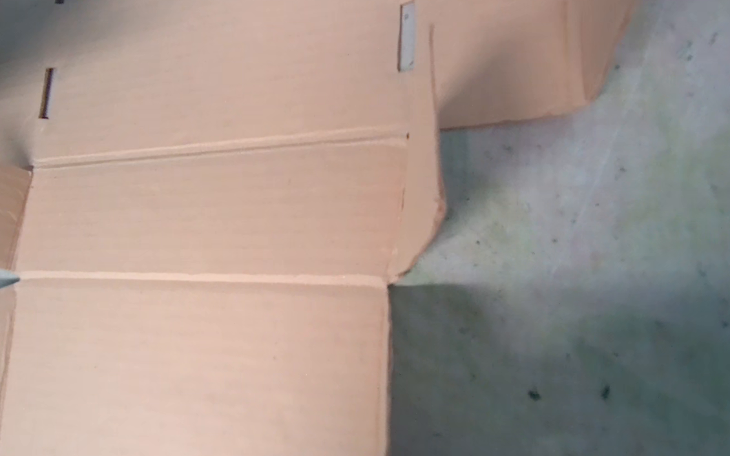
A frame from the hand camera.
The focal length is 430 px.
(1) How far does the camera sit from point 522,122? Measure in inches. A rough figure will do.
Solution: The depth is 4 inches.
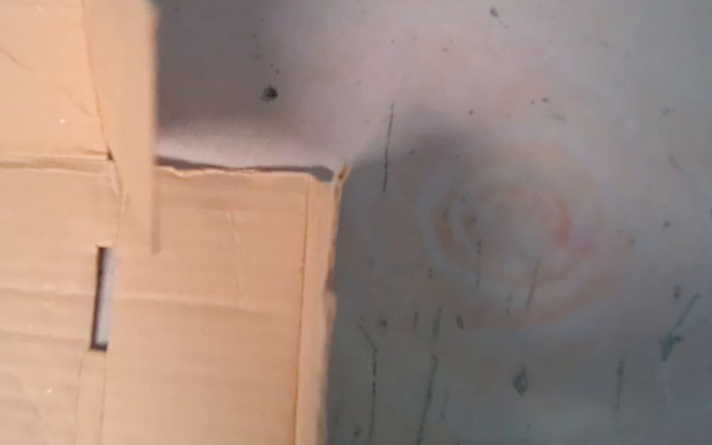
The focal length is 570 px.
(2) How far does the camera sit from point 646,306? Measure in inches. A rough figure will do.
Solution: The depth is 5 inches.
